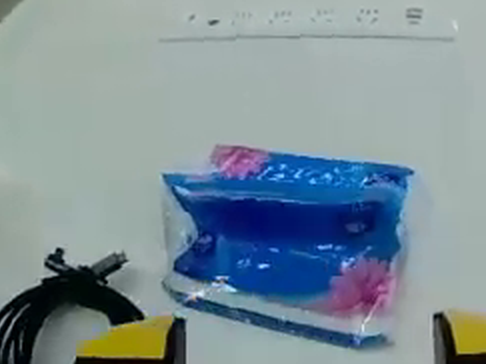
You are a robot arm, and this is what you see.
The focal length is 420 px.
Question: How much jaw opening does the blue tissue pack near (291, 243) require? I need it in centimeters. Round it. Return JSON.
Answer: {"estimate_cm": 9}

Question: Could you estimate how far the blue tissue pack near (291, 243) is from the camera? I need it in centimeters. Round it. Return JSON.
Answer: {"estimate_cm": 21}

